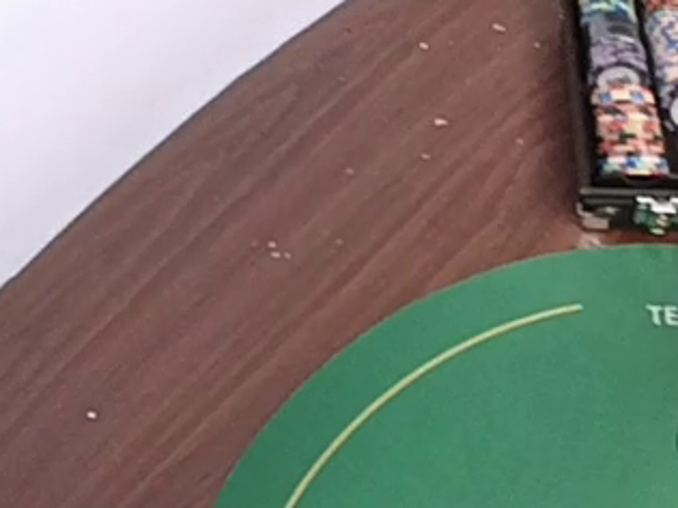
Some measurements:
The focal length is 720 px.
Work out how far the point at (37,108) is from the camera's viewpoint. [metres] 0.437 metres.
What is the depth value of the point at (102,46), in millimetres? 450 millimetres.
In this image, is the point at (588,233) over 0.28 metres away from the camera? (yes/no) Yes.
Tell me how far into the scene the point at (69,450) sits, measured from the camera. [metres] 0.376 metres.
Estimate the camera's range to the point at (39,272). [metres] 0.463 metres.
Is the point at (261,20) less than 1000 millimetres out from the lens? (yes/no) Yes.
